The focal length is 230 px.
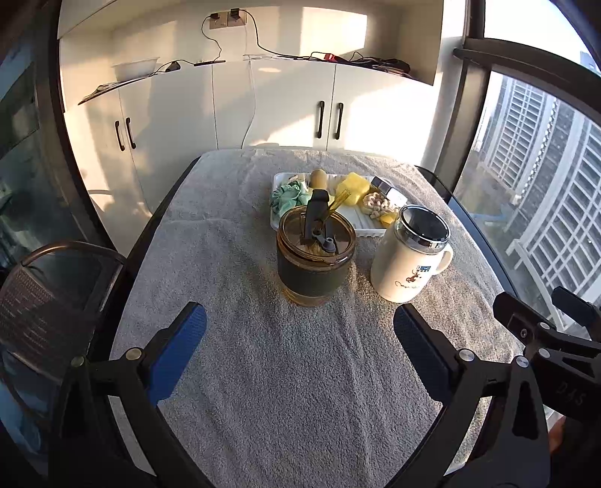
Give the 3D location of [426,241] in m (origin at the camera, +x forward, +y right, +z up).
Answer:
(0.239, 0.147, -0.001)

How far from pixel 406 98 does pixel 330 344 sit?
0.779 m

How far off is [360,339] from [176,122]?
82.1 cm

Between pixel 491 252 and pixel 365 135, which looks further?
pixel 365 135

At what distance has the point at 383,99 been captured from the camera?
2.061ft

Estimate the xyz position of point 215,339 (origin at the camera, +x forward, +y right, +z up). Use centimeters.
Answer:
(25.7, -10.3, -12.3)

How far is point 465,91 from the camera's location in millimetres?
504

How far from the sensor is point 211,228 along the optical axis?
1.303 ft

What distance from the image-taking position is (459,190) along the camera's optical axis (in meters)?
0.778

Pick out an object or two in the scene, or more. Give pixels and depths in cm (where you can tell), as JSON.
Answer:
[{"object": "dark sleeve", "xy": [314, 277], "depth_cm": 24.1}, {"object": "white tray", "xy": [363, 229]}, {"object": "green cloth", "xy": [289, 197], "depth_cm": 36.3}, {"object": "grey towel", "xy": [292, 375], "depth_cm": 23.2}, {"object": "white lidded mug", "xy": [411, 258], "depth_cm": 25.3}, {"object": "wicker chair", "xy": [41, 311]}]

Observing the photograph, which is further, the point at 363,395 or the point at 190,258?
the point at 190,258

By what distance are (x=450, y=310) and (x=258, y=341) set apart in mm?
291

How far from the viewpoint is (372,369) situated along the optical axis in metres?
0.238

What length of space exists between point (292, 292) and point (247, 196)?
270 millimetres

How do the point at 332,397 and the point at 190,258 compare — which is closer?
the point at 332,397

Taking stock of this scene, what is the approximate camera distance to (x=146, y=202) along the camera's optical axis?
0.866m

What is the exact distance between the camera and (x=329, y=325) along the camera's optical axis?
0.283 meters

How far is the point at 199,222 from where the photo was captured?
40.6 centimetres
